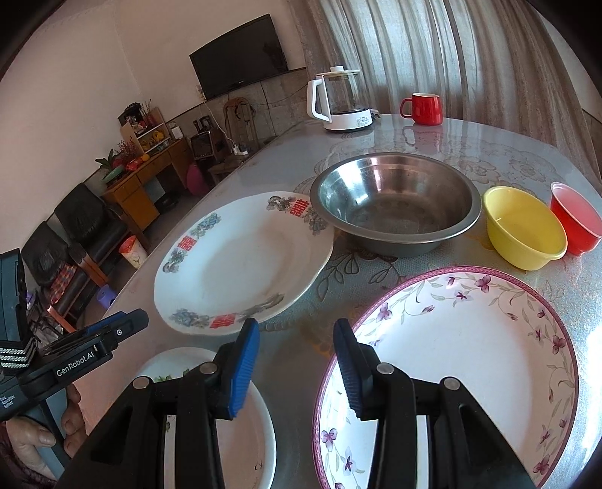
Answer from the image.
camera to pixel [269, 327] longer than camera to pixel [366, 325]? yes
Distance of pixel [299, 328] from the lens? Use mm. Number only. 186
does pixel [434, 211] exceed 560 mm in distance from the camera no
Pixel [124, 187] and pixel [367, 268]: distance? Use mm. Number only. 2606
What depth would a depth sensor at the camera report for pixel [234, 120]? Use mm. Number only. 1917
